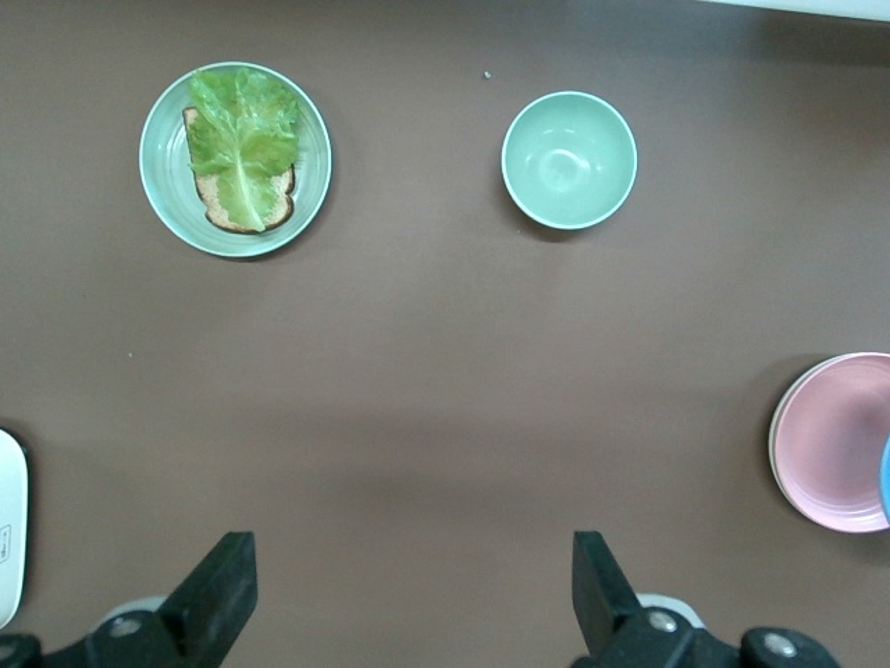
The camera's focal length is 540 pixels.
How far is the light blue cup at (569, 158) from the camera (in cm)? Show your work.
Real size ≈ 13.7 cm
Edges: (569, 91), (569, 228)
Size in pixels = 228 − 91 = 137 px
Depth = focal length × real size ÷ size in pixels = 540 × 13.7 ÷ 137 = 54.0 cm
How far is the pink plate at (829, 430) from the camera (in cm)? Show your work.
Real size ≈ 18.0 cm
Edges: (830, 361), (830, 526)
Size in pixels = 526 − 361 = 165 px
Depth = focal length × real size ÷ size in pixels = 540 × 18.0 ÷ 165 = 58.9 cm
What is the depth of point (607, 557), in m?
0.132
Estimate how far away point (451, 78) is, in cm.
57.4
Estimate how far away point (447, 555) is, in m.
0.603
